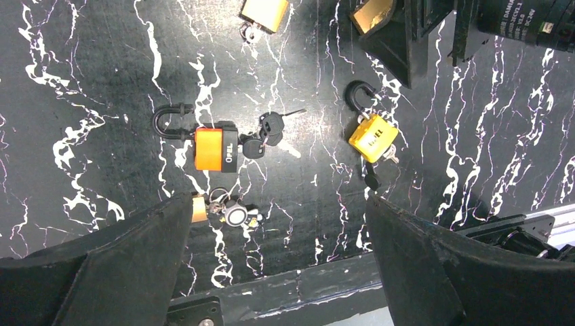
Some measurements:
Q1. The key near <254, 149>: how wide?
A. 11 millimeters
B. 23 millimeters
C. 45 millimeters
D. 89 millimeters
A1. B

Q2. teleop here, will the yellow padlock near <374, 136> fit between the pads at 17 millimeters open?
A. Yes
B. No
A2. B

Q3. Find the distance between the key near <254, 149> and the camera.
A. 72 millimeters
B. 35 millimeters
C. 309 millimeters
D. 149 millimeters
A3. C

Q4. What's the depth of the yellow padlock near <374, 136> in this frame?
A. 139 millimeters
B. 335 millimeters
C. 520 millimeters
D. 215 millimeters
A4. B

